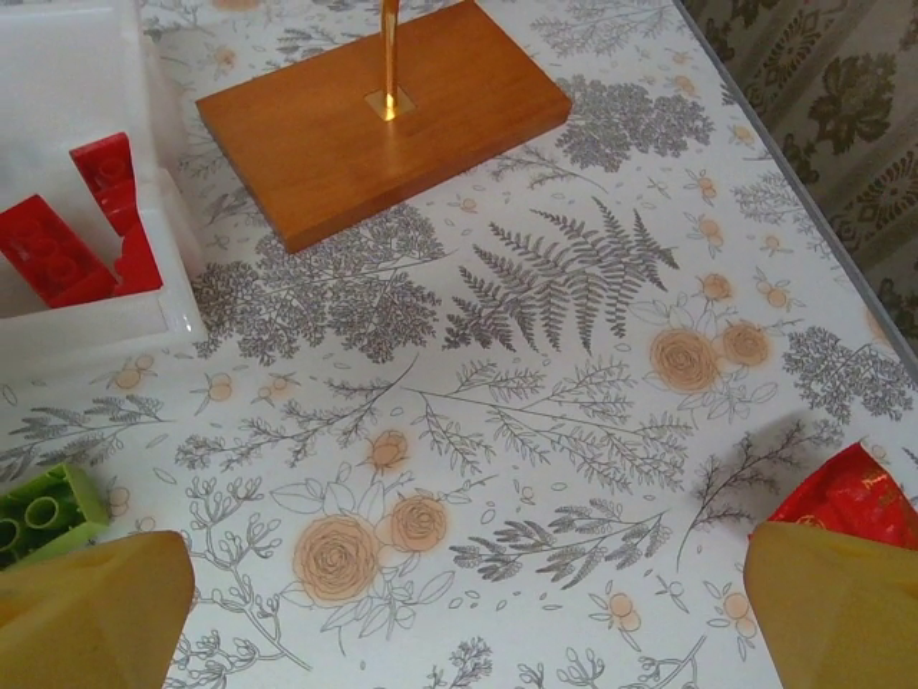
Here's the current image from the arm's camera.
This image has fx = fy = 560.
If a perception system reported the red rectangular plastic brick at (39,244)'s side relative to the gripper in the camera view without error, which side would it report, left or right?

left

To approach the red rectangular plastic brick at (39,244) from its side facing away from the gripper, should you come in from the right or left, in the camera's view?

left

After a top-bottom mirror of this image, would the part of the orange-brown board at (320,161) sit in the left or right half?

left

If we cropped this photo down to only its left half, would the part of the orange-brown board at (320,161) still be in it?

yes

